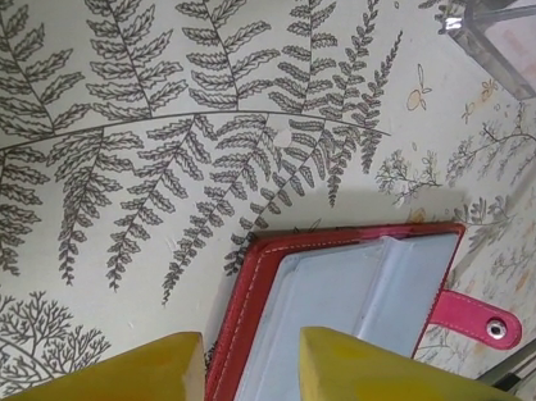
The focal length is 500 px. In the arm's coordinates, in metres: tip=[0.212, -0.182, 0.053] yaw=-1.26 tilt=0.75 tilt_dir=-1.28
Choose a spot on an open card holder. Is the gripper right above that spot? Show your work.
Open card holder: at (335, 311)
Going straight down, the gripper lands at: (135, 260)
Offset right in the picture ≈ 0.070 m
Offset up in the picture ≈ -0.054 m
Picture right, in the arm's axes = (cos(yaw), sin(yaw)) = (cos(-1.26), sin(-1.26)) = (0.306, -0.952)
Picture up, in the arm's axes = (-sin(yaw), cos(yaw)) = (0.952, 0.306)
Move = offset right × picture right + offset up × picture up = 0.070 × (0.306, -0.952) + (-0.054) × (0.952, 0.306) = (-0.030, -0.083) m
Target = tip + move = (0.212, -0.182) + (-0.030, -0.083) = (0.182, -0.265) m
Distance to move = √((-0.030)² + (-0.083)²) = 0.088 m
Lined up (within 0.02 m)? 0.088 ≥ 0.02, so no
